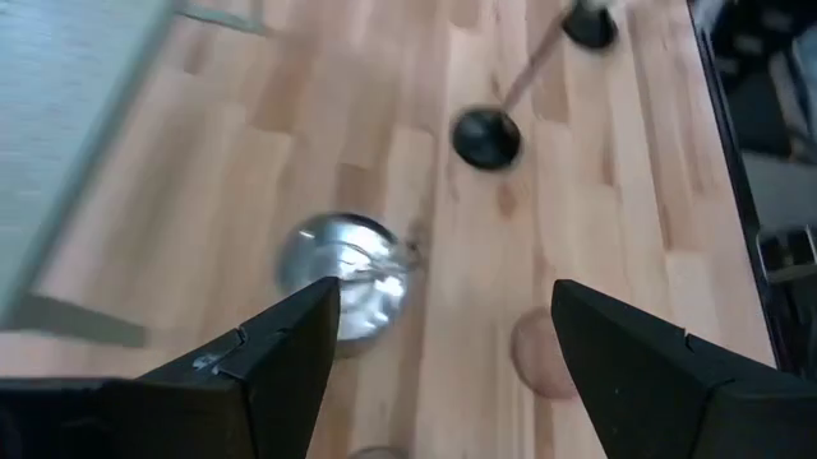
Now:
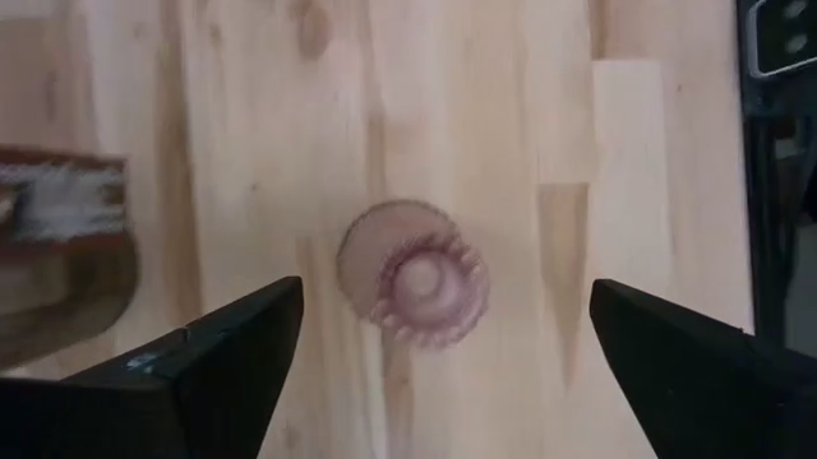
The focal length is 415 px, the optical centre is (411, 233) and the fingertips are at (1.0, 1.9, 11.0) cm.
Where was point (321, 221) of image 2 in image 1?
[502, 312]
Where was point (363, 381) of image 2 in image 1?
[520, 434]
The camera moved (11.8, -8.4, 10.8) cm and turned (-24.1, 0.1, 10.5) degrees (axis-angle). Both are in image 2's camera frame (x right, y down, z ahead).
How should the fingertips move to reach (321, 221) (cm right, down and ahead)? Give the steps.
Match in image 1: (502, 312)
Lens distortion: small
Corrected for the turn = (502, 312) rotated by (24.1, -0.1, -10.5) degrees = (500, 117)
Shift in x = 500 - 321 = 179 px
Pixels from centre = 500 - 411 = 89 px
Depth = (focal length × move right - pixels from centre × move ahead) / shift = (415 × 11.8 - 89 × 10.8) / 179 = (4897 - 961.2) / 179 = 3935.8 / 179 = 22.0 cm
Right of the camera = (x - centre x) × depth / focal length = (321 - 411) × 22.0 / 415 = -4.8 cm
Down from the camera = (y - centre y) × depth / focal length = (221 - 233) × 22.0 / 415 = -0.6 cm
Offset = (right, down, depth) - fingertips = (-4.8, -0.6, 22.0) - (1.0, 1.9, 11.0) = (-5.8, -2.5, 11.0) cm
Between the fingers? no
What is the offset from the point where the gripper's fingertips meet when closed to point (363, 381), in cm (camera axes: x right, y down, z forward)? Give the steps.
Match in image 1: (520, 434)
Lens distortion: small
Corrected for the turn = (520, 434) rotated by (24.1, -0.1, -10.5) degrees = (526, 226)
Shift in x = 526 - 363 = 163 px
Pixels from centre = 526 - 411 = 115 px
Depth = (focal length × move right - pixels from centre × move ahead) / shift = (415 × 11.8 - 115 × 10.8) / 163 = (4897 - 1242) / 163 = 3655 / 163 = 22.4 cm
Right of the camera = (x - centre x) × depth / focal length = (363 - 411) × 22.4 / 415 = -2.6 cm
Down from the camera = (y - centre y) × depth / focal length = (381 - 233) × 22.4 / 415 = 8.0 cm
Offset = (right, down, depth) - fingertips = (-2.6, 8.0, 22.4) - (1.0, 1.9, 11.0) = (-3.6, 6.1, 11.4) cm
Between the fingers? no
